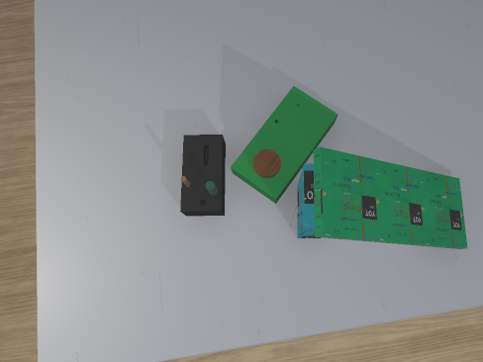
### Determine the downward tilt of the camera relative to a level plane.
75 deg

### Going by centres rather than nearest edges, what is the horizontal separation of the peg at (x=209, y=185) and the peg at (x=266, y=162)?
3.1 inches

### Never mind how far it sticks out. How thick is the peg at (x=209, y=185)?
0.4 inches

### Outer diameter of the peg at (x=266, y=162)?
1.5 inches

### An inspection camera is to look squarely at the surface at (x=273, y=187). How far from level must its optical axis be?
90 deg

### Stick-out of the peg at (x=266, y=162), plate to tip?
0.3 inches

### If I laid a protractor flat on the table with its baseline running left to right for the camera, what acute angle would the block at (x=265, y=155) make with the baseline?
53 deg

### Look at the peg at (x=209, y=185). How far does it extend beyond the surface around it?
1.3 inches

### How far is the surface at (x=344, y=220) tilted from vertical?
60 deg

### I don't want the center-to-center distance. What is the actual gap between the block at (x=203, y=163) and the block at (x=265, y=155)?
0.4 inches

